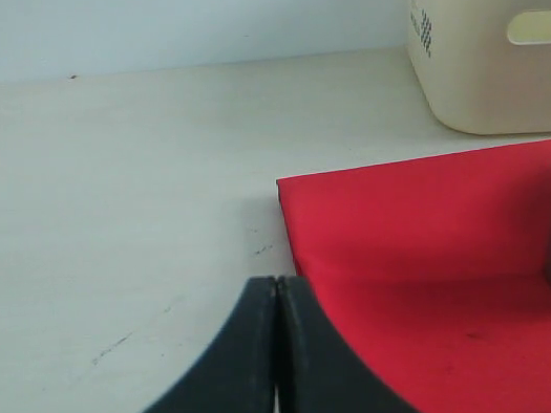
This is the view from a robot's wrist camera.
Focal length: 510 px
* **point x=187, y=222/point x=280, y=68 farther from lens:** Point x=280, y=68.
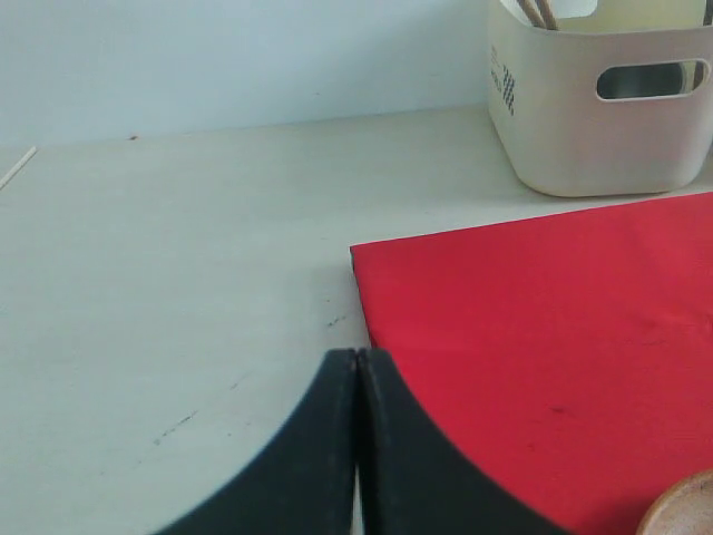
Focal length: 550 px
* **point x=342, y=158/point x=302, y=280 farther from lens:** Point x=342, y=158.
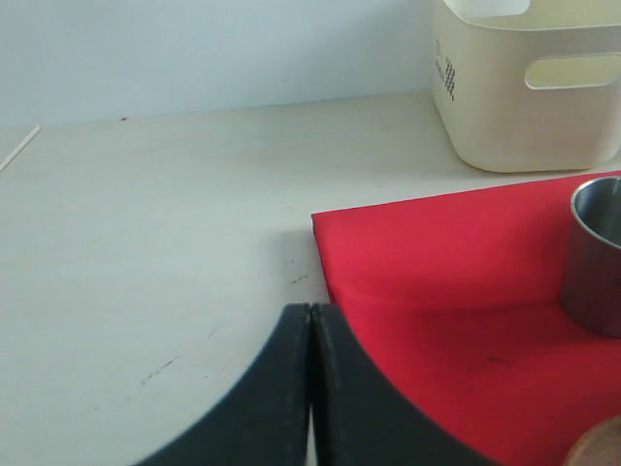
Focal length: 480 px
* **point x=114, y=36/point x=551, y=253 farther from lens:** Point x=114, y=36.
